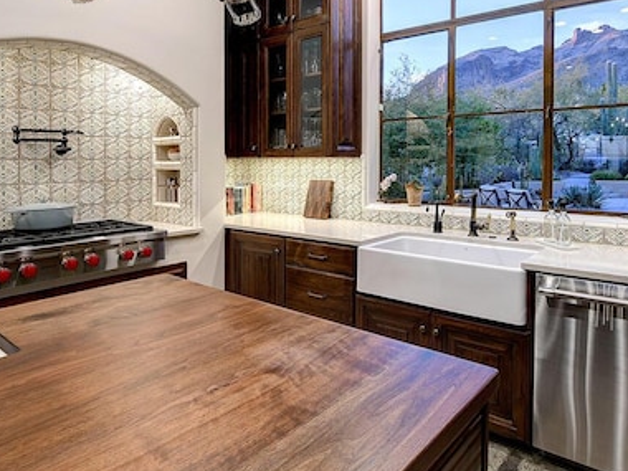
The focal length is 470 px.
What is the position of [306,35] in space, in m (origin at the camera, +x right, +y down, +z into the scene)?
(-0.05, -1.52, 3.44)

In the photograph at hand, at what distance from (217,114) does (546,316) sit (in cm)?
273

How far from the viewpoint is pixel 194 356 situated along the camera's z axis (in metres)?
1.25

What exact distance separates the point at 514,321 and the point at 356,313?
974mm

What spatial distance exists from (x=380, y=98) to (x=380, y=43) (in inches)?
16.8

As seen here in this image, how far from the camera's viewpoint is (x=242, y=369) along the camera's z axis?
3.83ft

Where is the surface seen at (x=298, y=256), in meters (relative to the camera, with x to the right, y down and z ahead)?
(-0.09, 0.13, 3.12)

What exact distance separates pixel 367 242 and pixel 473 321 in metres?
0.79

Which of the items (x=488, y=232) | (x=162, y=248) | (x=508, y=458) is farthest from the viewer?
(x=162, y=248)

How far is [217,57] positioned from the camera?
3577mm

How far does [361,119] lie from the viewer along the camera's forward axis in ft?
11.3

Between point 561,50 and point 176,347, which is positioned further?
point 561,50

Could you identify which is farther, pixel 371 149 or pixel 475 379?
pixel 371 149

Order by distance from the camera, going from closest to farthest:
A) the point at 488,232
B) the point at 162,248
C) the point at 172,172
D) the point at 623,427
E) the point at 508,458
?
the point at 623,427 < the point at 508,458 < the point at 488,232 < the point at 162,248 < the point at 172,172

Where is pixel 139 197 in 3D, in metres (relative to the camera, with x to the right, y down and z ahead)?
(-1.37, -0.32, 3.95)

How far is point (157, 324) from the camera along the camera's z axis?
4.89ft

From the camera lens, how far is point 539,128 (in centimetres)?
266

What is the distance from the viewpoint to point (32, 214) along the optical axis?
3.12 m

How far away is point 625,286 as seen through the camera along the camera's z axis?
1.78 m

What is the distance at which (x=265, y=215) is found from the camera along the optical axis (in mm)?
4134

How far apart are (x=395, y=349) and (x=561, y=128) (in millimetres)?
2045

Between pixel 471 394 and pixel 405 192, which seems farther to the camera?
pixel 405 192

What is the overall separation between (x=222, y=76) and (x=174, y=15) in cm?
52
